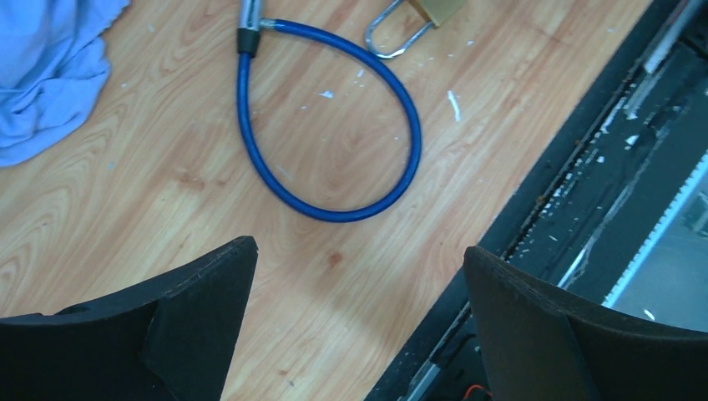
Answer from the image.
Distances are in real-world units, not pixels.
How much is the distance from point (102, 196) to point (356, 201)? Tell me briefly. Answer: Between point (102, 196) and point (356, 201), the distance is 0.260 meters.
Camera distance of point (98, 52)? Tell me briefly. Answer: Point (98, 52) has a depth from the camera of 0.353 meters.
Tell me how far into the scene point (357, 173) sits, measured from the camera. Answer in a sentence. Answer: From the viewpoint of this photo, point (357, 173) is 0.384 meters away.
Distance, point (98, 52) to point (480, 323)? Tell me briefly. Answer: The Euclidean distance from point (98, 52) to point (480, 323) measures 0.424 meters.
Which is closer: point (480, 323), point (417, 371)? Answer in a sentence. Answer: Checking point (480, 323) against point (417, 371), the one with less depth is point (480, 323).
